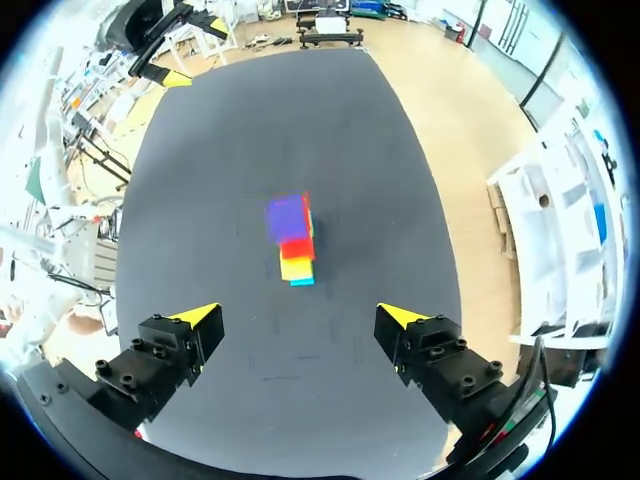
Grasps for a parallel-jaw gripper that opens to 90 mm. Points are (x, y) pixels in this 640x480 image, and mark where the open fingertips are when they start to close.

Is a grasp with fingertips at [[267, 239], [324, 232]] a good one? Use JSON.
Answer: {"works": true}

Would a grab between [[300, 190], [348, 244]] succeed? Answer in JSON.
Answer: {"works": false, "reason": "slips"}

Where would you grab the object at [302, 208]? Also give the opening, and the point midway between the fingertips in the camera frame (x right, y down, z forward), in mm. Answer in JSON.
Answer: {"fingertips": [[268, 237], [322, 230]], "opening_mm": 58, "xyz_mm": [-12, 1, 224]}

